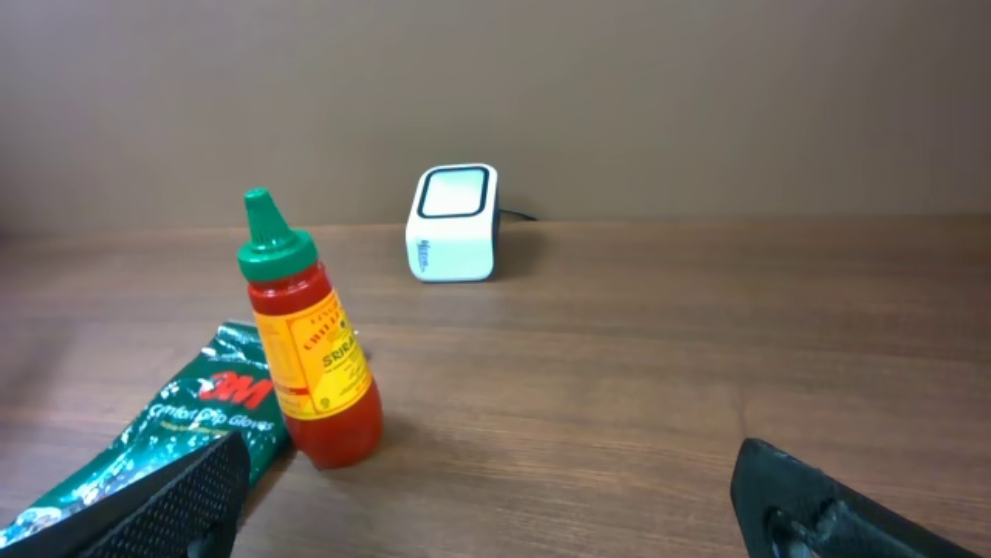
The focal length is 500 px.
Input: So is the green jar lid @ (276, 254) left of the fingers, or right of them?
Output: Left
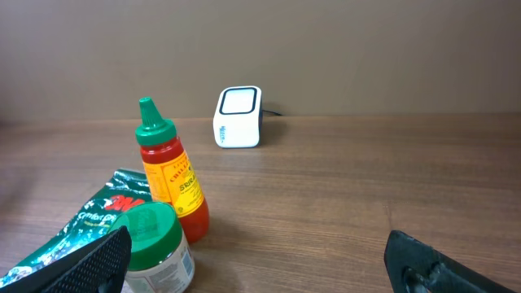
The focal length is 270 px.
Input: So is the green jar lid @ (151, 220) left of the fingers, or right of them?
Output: Left
